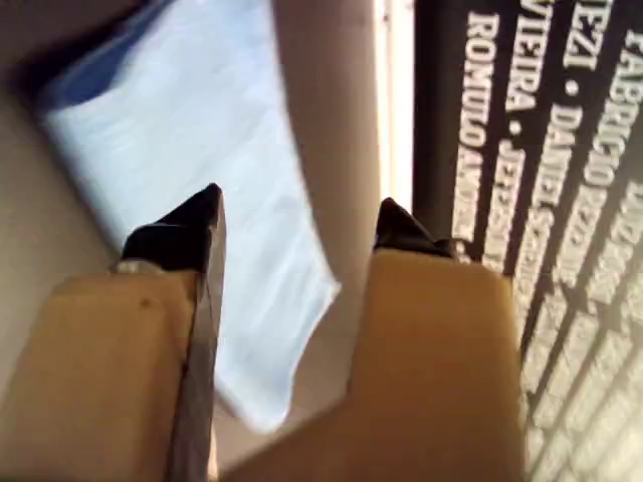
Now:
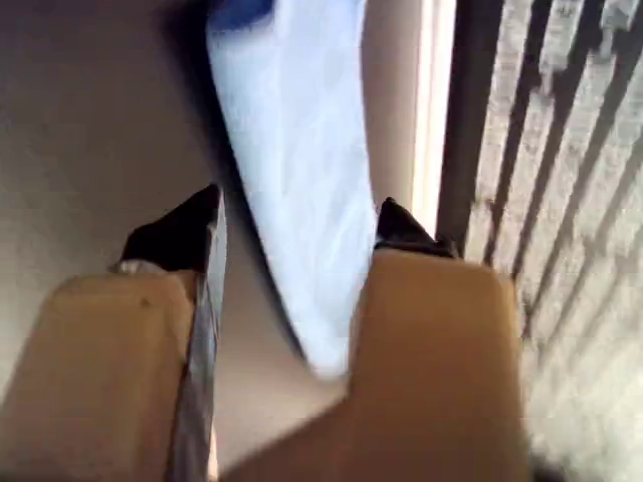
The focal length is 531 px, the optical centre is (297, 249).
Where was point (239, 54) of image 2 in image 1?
[80, 116]
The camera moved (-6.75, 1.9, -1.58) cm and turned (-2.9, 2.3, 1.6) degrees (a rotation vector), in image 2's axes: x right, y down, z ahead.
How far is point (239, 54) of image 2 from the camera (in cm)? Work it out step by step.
In image 1: (80, 116)
Lens distortion: small
Corrected for the turn = (80, 116) rotated by (2.9, -2.3, -1.6) degrees = (47, 91)
Shift in x = 47 - 239 = -192 px
Pixels from centre = 47 - 297 = -250 px
Depth = (focal length * move right - pixels from centre * move ahead) / shift = (531 * (-6.75) - (-250) * (-1.58)) / (-192) = (-3584.25 - 395) / (-192) = -3979.25 / (-192) = 20.7 cm
